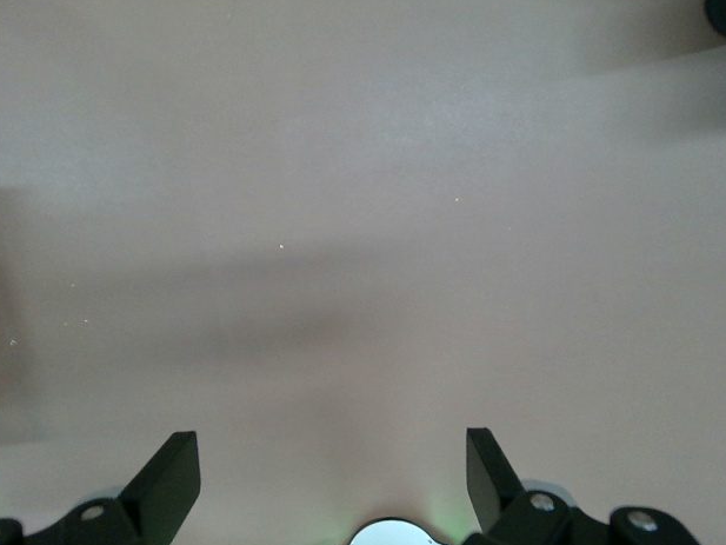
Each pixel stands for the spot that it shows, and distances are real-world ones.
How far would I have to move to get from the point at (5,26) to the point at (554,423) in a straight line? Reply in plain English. 92.2 cm or so.
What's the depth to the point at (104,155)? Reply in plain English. The point at (104,155) sits about 61.2 cm away.
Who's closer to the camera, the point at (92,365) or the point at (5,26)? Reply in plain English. The point at (5,26).
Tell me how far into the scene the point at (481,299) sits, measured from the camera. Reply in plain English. 63.5 cm.
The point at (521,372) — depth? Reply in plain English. 65.6 cm, roughly.
